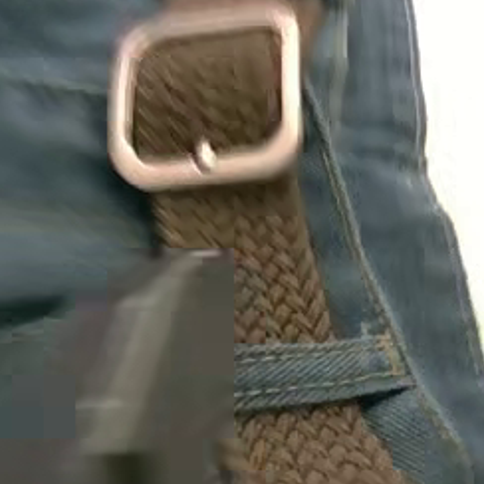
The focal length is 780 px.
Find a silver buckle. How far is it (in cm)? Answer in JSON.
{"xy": [239, 165], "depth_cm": 15.3}
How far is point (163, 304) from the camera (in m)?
0.074
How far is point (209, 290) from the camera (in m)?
0.089
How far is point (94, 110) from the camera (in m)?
0.160
